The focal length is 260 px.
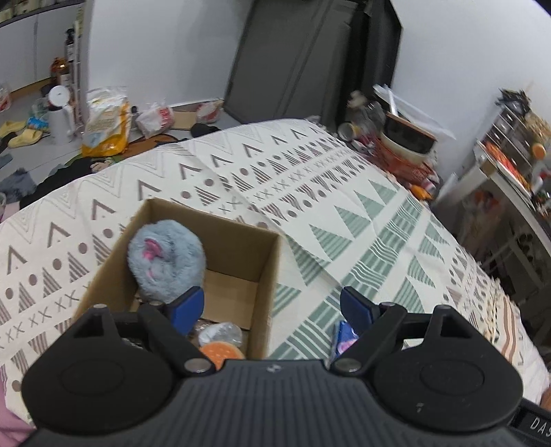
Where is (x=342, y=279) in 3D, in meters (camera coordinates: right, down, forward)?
(0.100, 0.072, 0.359)

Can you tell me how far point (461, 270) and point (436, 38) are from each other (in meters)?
0.90

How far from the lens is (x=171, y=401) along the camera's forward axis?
1.76 inches

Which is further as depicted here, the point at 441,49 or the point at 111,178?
the point at 441,49

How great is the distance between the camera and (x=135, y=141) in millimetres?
1111

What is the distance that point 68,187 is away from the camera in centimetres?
31.9

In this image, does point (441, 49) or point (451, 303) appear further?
point (441, 49)

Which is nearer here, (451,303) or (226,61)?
(451,303)

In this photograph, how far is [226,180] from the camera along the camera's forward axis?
44.3cm

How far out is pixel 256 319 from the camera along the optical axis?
25.2cm

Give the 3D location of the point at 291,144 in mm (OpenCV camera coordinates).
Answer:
(43, -196, 572)

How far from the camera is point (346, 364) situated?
60 mm

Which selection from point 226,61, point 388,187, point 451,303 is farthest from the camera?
point 226,61

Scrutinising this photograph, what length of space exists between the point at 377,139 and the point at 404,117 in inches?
6.96

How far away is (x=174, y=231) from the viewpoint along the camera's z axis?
0.24 metres

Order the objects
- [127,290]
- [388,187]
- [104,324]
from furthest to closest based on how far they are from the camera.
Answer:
[388,187], [127,290], [104,324]

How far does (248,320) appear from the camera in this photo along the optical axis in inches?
11.21

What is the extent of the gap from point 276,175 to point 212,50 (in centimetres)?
122.2

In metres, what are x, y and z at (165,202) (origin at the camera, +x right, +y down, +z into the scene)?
(-0.115, -0.029, 0.257)

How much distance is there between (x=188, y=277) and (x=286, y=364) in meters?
0.20

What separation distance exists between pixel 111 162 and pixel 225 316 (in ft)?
3.47

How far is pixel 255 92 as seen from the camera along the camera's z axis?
4.571 ft

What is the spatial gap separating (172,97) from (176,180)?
3.801ft
